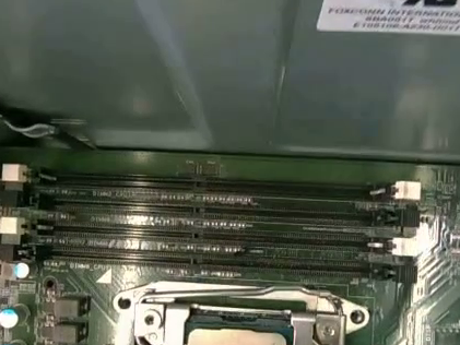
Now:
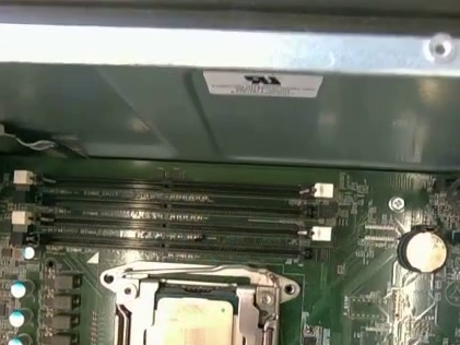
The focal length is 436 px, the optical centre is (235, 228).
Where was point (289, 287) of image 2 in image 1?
[355, 314]
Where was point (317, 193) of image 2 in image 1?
[399, 194]
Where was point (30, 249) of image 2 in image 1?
[23, 265]
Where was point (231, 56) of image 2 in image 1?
out of view
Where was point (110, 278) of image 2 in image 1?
[127, 303]
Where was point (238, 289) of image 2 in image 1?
[293, 318]
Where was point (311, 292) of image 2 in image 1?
[384, 320]
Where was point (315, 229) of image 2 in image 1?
[394, 240]
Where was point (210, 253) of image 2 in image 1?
[255, 271]
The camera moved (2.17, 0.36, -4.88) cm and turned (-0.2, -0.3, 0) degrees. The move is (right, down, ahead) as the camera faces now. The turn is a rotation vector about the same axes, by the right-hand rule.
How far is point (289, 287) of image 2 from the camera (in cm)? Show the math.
Match in image 1: (355, 314)
Lens distortion: small
Corrected for the turn = (355, 314) rotated by (0.2, 0.3, 0) degrees = (357, 313)
Shift in x = 357 − 289 = 68 px
Pixels from centre = 357 − 235 = 122 px
Depth = (focal length × move right − pixels from centre × move ahead) ÷ shift = (436 × 2.17 − 122 × (-4.88)) ÷ 68 = (946.12 − (-595.36)) ÷ 68 = 1541.48 ÷ 68 = 22.7 cm
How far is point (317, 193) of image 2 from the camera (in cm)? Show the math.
Match in image 1: (399, 194)
Lens distortion: small
Corrected for the turn = (399, 194) rotated by (0.2, 0.3, 0) degrees = (402, 192)
Shift in x = 402 − 317 = 85 px
Pixels from centre = 402 − 235 = 167 px
Depth = (focal length × move right − pixels from centre × move ahead) ÷ shift = (436 × 2.17 − 167 × (-4.88)) ÷ 85 = (946.12 − (-814.96)) ÷ 85 = 1761.08 ÷ 85 = 20.7 cm
